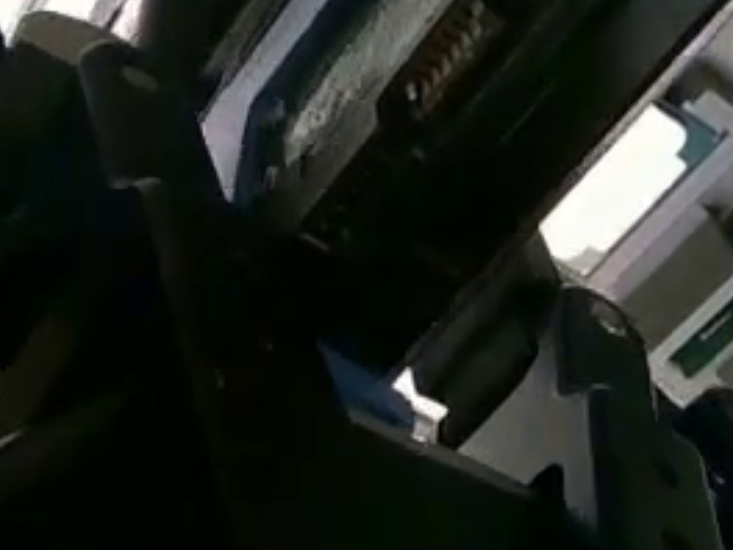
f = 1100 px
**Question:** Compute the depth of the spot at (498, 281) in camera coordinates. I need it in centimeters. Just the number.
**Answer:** 13.0

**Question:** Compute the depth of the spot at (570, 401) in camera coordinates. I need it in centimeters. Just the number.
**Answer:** 10.9

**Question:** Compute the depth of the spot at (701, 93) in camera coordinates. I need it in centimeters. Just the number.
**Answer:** 24.4

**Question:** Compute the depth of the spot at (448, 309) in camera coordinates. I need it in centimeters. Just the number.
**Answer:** 12.0

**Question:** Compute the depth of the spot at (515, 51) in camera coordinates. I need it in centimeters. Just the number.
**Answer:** 10.5

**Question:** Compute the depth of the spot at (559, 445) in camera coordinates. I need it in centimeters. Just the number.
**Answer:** 10.5

